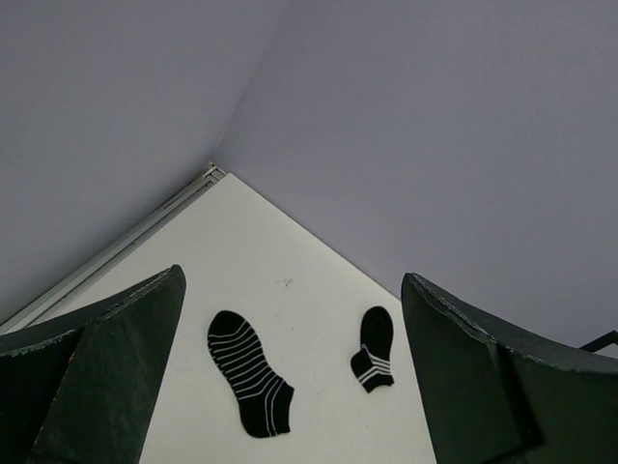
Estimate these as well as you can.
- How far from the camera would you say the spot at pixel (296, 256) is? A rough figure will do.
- In camera coordinates, the spot at pixel (296, 256) has a depth of 0.81 m.
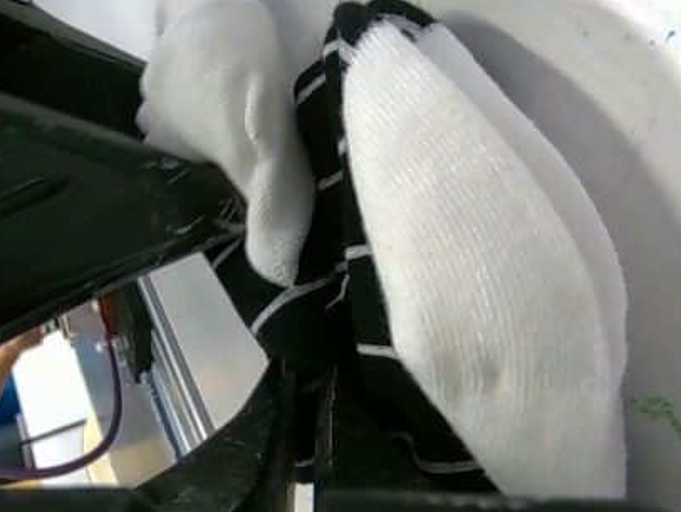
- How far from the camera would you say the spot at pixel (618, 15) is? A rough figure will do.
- In camera coordinates, the spot at pixel (618, 15) has a depth of 0.08 m.
